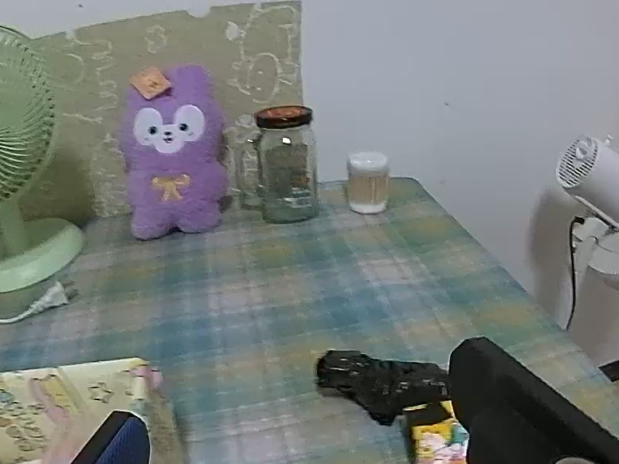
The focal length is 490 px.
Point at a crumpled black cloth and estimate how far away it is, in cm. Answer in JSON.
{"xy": [382, 382], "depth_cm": 35.0}
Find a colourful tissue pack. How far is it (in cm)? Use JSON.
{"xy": [442, 457], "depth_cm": 29.8}
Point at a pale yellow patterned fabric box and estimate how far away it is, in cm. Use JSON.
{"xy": [26, 404], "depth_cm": 25.4}
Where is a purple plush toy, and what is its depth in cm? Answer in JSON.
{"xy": [172, 153], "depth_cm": 56.5}
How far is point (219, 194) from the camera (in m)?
0.619
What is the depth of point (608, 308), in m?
1.137
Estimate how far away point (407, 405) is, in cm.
34.9
